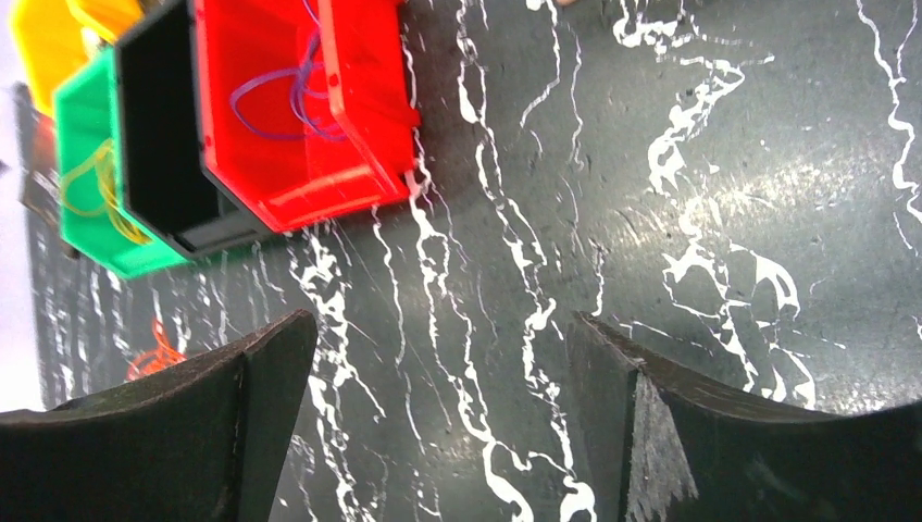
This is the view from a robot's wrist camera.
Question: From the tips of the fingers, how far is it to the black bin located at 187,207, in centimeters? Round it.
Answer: The black bin located at 187,207 sits 34 centimeters from the gripper's fingertips.

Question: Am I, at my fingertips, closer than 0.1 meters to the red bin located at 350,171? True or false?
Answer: false

